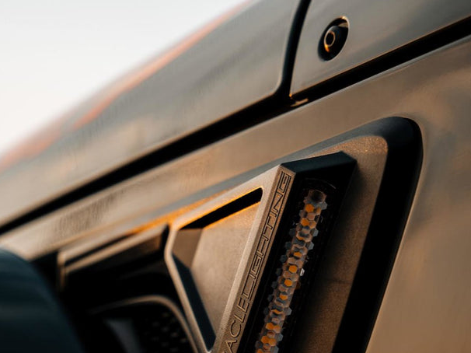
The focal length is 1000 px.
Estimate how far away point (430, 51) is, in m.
0.451
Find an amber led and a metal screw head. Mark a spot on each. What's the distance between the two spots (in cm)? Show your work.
Amber led: at (284, 291), depth ≈ 46.7 cm
Metal screw head: at (333, 39), depth ≈ 49.6 cm
Difference in the image plane ≈ 12.6 cm
Depth difference = 49.6 − 46.7 = 2.9 cm
Total distance = √(difference in the image plane² + depth difference²) = √(12.6² + 2.9²) = 12.9 cm
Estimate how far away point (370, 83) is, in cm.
47.6
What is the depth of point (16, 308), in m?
0.555
